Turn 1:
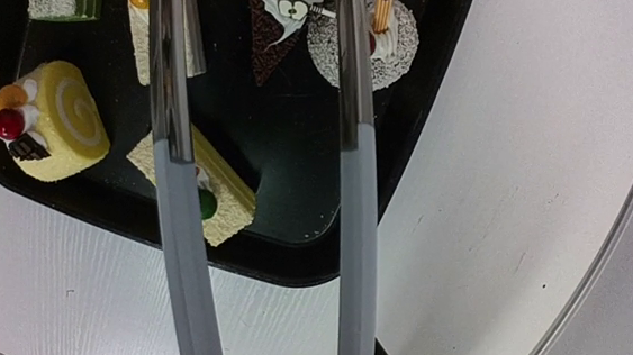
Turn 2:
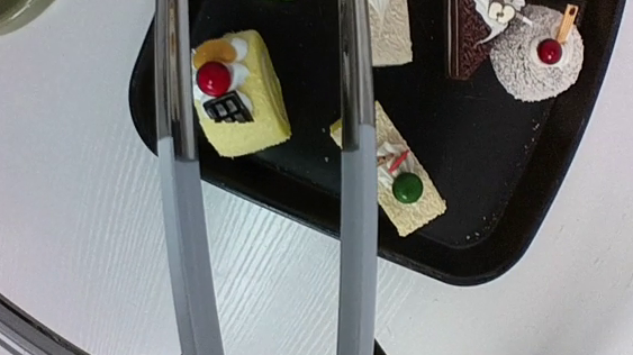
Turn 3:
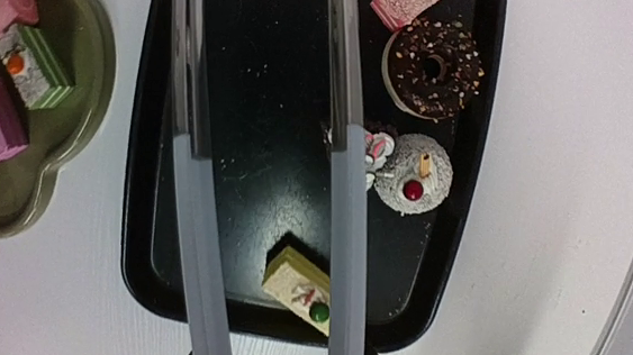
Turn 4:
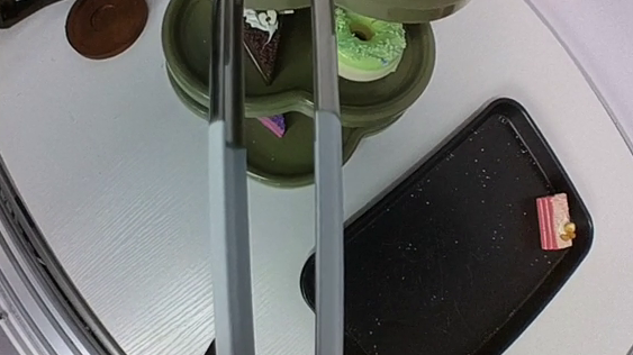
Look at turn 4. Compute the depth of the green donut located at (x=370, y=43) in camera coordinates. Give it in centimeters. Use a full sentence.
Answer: The camera sees the green donut located at (x=370, y=43) at a depth of 26.1 centimetres.
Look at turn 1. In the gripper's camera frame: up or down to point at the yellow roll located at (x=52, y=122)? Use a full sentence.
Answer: To be aimed dead at the yellow roll located at (x=52, y=122), I should move in my camera view up.
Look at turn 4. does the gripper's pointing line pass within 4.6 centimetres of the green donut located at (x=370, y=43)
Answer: No.
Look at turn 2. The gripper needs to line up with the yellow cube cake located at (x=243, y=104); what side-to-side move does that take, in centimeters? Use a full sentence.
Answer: The left/right displacement of the yellow cube cake located at (x=243, y=104) relative to the tool tip is 1.6 centimetres to the left.
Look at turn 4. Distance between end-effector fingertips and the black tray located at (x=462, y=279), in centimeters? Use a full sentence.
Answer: The black tray located at (x=462, y=279) is located 37.5 centimetres from the end effector's fingertips.
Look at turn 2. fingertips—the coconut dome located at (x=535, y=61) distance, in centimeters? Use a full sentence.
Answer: The distance separating the coconut dome located at (x=535, y=61) from the fingertips is 17.6 centimetres.
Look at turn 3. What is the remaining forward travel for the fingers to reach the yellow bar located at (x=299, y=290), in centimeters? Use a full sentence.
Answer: The yellow bar located at (x=299, y=290) lies ahead of the gripper tips, along the gripper axis, by 12.2 centimetres.
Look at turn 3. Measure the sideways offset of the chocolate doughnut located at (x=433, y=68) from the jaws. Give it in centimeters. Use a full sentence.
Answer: To line the gripper up with the chocolate doughnut located at (x=433, y=68), it needs to move 10.4 centimetres to the right.
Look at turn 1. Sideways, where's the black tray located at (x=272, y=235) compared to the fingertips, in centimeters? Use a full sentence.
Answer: The sideways correction needed to align the end effector with the black tray located at (x=272, y=235) is 0.6 centimetres to the left.
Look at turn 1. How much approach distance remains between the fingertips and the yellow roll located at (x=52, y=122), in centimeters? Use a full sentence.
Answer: Along the tool axis, the yellow roll located at (x=52, y=122) sits beyond the tool tip by 8.5 centimetres.
